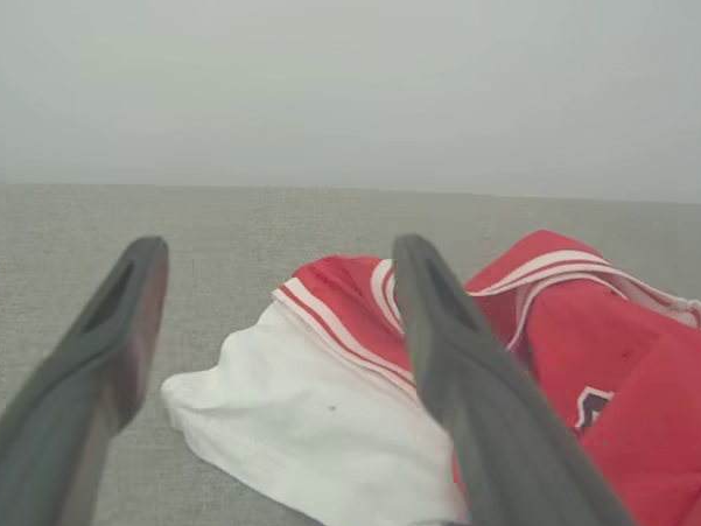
[INFO] the white sleeve at (307,427) longest dimension (millimeters): 108
[INFO] depth at the garment (millimeters): 193
[INFO] the white sleeve at (307,427) width across (millimeters): 64
